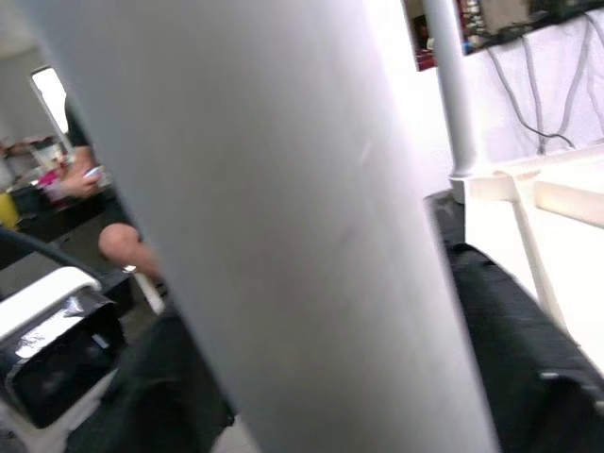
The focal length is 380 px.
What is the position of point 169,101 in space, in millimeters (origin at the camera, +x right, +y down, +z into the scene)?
(-18, -17, 52)

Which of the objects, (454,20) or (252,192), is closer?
(252,192)

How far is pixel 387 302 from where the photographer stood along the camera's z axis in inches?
2.42

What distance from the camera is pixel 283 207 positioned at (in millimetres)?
56

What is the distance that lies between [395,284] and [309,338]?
0.016 metres

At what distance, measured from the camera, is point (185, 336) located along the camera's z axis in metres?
0.069

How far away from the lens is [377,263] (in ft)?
0.198

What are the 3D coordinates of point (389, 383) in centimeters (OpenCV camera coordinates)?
(1.4, 2.6, 6.3)

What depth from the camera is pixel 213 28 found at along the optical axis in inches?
1.94

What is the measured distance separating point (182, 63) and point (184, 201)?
0.063 feet

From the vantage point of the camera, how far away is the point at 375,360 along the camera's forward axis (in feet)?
0.202

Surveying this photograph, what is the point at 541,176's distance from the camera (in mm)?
398

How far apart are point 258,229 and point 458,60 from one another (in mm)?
438

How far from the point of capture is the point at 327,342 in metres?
0.060

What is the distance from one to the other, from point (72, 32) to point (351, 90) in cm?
4.0

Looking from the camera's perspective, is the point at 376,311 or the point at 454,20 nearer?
the point at 376,311

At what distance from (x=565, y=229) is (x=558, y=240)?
0.83 inches

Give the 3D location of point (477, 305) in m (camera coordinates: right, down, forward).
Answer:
(0.032, 0.015, 0.071)

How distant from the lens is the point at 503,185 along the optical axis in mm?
413

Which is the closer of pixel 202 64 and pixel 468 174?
pixel 202 64

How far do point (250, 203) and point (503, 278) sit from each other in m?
0.051
